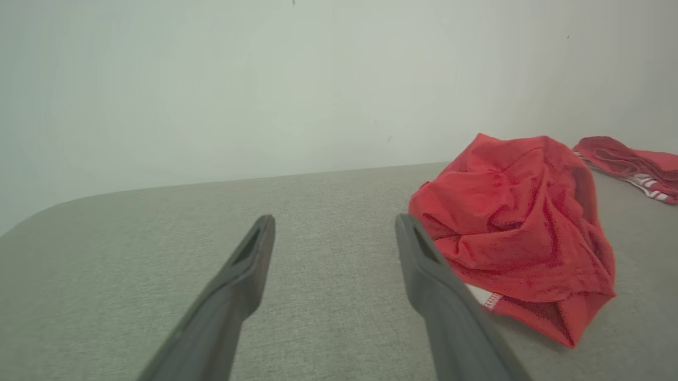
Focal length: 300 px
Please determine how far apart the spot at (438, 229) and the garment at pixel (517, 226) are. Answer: The distance from the spot at (438, 229) to the garment at pixel (517, 226) is 60 millimeters.
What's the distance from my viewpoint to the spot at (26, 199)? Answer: From the look of it, the spot at (26, 199) is 544 millimeters from the camera.
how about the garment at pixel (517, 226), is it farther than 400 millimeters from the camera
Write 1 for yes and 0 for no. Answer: 0
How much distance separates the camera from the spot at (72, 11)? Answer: Seen from the camera, the spot at (72, 11) lies at a depth of 460 millimeters.
